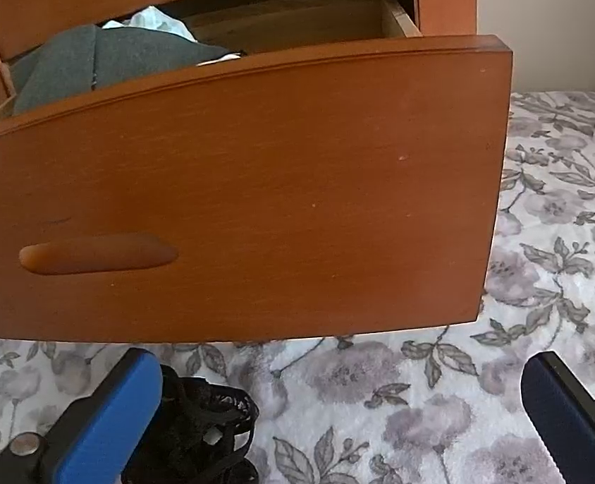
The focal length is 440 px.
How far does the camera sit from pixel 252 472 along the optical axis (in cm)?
27.4

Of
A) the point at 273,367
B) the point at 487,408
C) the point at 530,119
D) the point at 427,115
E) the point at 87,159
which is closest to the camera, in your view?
the point at 427,115

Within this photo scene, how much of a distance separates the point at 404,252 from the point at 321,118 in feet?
0.237

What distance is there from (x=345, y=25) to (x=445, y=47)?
31.2 cm

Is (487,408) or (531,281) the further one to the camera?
(531,281)

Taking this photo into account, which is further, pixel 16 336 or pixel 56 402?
pixel 56 402

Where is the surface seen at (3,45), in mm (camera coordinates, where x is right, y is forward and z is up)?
(-284, 309, 179)

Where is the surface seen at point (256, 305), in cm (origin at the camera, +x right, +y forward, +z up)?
(-2.1, 21.2, -3.2)

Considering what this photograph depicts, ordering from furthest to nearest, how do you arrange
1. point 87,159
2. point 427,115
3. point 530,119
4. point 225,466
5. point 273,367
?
1. point 530,119
2. point 273,367
3. point 225,466
4. point 87,159
5. point 427,115

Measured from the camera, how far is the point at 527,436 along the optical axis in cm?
26.4

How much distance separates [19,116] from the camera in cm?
15.6

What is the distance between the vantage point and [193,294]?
0.686 ft

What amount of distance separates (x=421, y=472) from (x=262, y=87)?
268 mm

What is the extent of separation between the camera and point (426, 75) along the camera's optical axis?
12.9 centimetres

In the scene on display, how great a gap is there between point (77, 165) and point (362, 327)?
0.156 metres

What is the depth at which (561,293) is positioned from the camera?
1.138 ft

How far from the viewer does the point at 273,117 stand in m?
0.144

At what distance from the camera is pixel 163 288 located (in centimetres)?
20.8

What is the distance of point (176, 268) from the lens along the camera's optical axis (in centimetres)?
19.8

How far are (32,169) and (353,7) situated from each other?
342mm

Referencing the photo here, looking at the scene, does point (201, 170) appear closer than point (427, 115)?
No

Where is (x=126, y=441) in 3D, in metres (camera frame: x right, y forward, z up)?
(-0.042, 0.092, -0.048)

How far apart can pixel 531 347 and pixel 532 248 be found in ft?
0.392
